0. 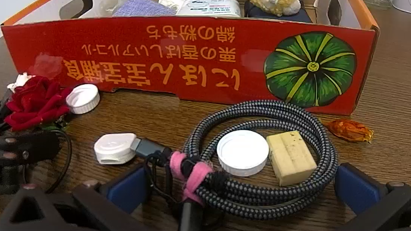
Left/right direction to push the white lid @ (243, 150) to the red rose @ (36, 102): left.
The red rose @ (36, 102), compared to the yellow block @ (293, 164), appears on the left side in the image.
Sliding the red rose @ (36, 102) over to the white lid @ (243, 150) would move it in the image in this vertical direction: down.
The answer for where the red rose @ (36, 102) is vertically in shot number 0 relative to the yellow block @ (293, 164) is up.
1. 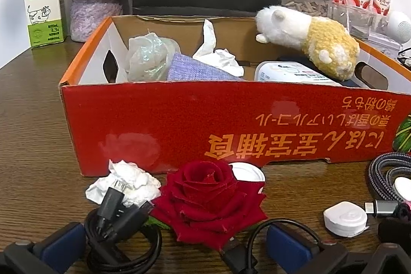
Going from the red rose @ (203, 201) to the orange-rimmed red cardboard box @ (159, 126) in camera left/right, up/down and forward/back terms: 2.4 cm left, 4.1 cm up and 3.3 cm forward.
